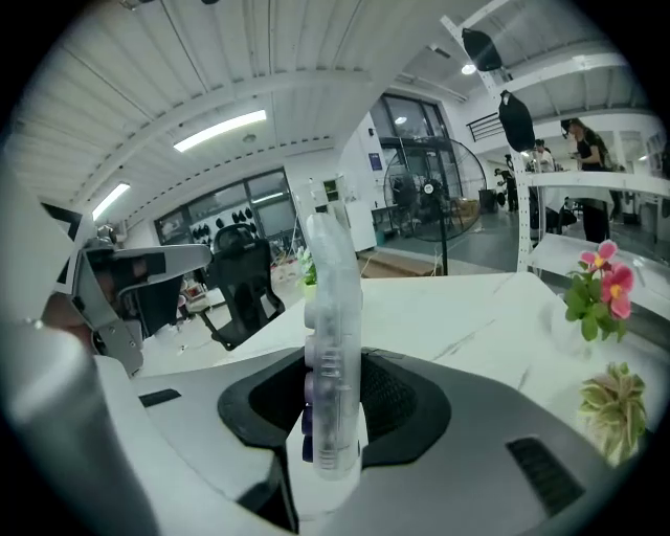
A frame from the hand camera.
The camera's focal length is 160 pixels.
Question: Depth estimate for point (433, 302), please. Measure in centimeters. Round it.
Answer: It's about 33 centimeters away.

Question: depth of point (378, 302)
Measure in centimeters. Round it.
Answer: About 41 centimeters.

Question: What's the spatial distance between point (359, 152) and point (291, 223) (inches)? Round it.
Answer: Approximately 91 inches.

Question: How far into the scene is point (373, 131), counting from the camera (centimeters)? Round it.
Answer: 309 centimeters from the camera.

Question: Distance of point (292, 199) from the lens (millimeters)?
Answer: Maybe 3295 millimeters.

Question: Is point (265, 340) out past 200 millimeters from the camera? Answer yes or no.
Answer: yes

